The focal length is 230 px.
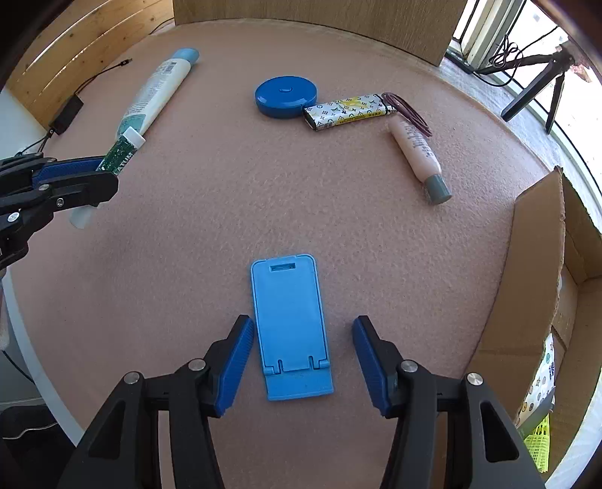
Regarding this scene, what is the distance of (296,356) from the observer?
116 millimetres

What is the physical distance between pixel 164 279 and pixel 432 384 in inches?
5.96

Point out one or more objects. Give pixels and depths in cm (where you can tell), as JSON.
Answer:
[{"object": "blue phone stand", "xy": [291, 327], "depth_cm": 11.9}, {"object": "cardboard box", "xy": [542, 301]}]

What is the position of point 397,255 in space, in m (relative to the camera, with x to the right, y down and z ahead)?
(0.057, -0.003, 0.132)

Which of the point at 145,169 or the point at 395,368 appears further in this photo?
the point at 145,169

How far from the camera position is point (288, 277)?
12.5 centimetres

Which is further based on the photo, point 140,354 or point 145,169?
point 145,169

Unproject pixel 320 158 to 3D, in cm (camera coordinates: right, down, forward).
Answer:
(1.2, -7.0, 14.7)

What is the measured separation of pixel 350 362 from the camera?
0.119 meters

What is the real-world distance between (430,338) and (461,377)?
42mm

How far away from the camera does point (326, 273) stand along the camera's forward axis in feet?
0.427

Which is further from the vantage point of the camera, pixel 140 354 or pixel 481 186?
pixel 481 186

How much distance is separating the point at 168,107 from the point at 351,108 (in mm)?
176

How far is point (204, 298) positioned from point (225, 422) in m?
0.079

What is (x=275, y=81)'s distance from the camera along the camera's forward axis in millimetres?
151

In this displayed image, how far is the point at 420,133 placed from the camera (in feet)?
0.441

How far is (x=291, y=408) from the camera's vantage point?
0.113 metres

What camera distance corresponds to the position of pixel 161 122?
16.0 centimetres
